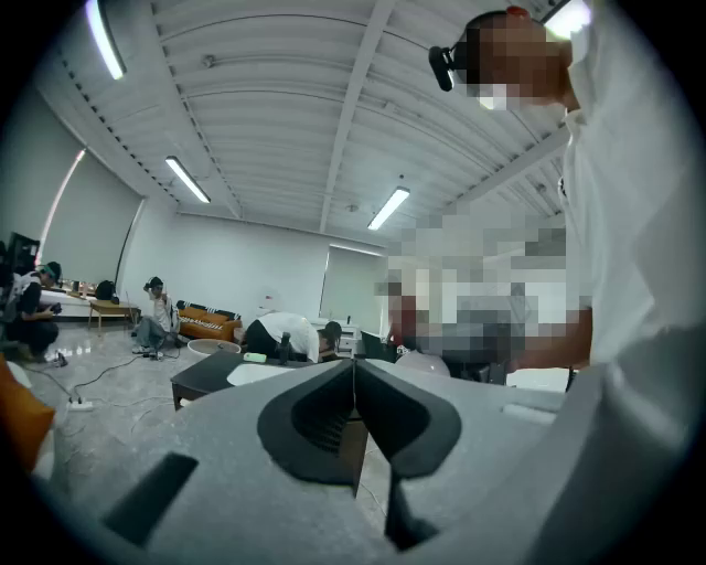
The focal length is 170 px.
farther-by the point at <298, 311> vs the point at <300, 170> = 1.4 metres
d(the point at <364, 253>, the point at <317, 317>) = 2.0 metres
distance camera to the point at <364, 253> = 4.2 metres
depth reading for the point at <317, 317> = 3.6 metres
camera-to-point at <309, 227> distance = 3.6 metres
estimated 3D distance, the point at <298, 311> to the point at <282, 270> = 1.0 metres
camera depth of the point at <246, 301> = 3.3 metres
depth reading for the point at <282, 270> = 3.6 metres
